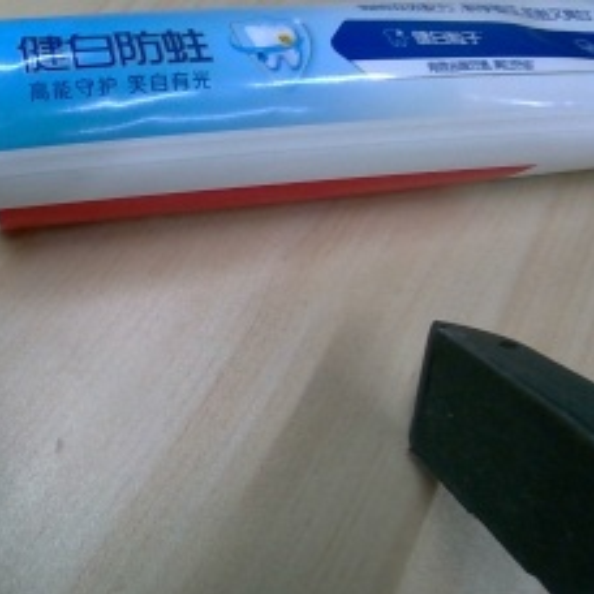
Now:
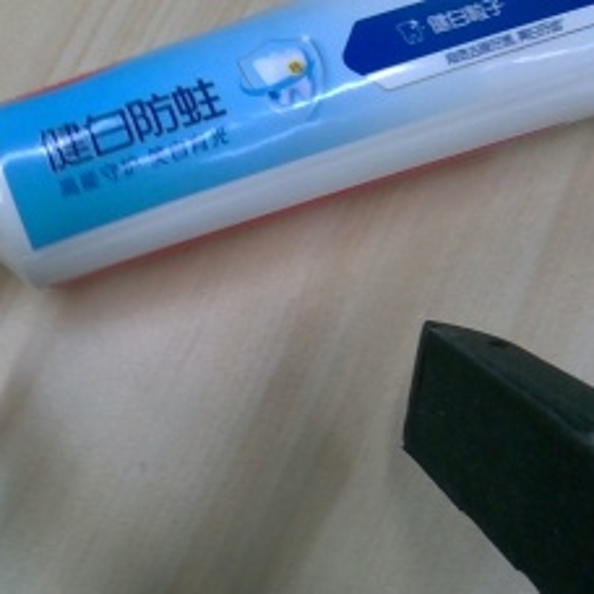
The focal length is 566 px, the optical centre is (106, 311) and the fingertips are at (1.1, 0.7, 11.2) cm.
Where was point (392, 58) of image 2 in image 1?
[378, 53]
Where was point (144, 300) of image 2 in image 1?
[99, 273]
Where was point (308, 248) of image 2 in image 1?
[277, 249]
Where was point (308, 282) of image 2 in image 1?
[274, 281]
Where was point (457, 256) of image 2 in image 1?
[426, 281]
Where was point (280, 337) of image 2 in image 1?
[237, 330]
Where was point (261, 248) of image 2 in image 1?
[229, 243]
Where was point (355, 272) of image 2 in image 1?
[323, 279]
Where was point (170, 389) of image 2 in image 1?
[109, 365]
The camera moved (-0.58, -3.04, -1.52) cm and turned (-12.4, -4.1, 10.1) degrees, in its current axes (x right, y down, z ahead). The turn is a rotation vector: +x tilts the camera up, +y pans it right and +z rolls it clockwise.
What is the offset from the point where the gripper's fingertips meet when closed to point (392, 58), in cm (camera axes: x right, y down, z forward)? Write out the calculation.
Match in image 1: (378, 53)
Lens distortion: small
Corrected for the turn = (378, 53) rotated by (12.4, 4.1, -10.1) degrees = (404, -188)
Parallax in y = -188 - 58 = -246 px
Pixels from centre = -188 - 311 = -499 px
Depth = (focal length × move down - pixels from centre × move ahead) / parallax = (566 × (-3.04) - (-499) × (-1.52)) / (-246) = (-1720.64 - 758.48) / (-246) = -2479.12 / (-246) = 10.1 cm
Right of the camera = (x - centre x) × depth / focal length = (392 - 106) × 10.1 / 566 = 5.1 cm
Down from the camera = (y - centre y) × depth / focal length = (58 - 311) × 10.1 / 566 = -4.5 cm
From the fingertips = (right, down, depth) - fingertips = (5.1, -4.5, 10.1) - (1.1, 0.7, 11.2) = (4.0, -5.2, -1.1) cm
Between the fingers? no
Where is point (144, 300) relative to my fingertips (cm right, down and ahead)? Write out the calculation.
Match in image 1: (99, 273)
Lens distortion: small
Corrected for the turn = (99, 273) rotated by (12.4, 4.1, -10.1) degrees = (122, 145)
Parallax in y = 145 - 300 = -155 px
Pixels from centre = 145 - 311 = -166 px
Depth = (focal length × move down - pixels from centre × move ahead) / parallax = (566 × (-3.04) - (-166) × (-1.52)) / (-155) = (-1720.64 - 252.32) / (-155) = -1972.96 / (-155) = 12.7 cm
Right of the camera = (x - centre x) × depth / focal length = (144 - 106) × 12.7 / 566 = 0.9 cm
Down from the camera = (y - centre y) × depth / focal length = (300 - 311) × 12.7 / 566 = -0.2 cm
From the fingertips = (right, down, depth) - fingertips = (0.9, -0.2, 12.7) - (1.1, 0.7, 11.2) = (-0.2, -0.9, 1.5) cm
Between the fingers? no
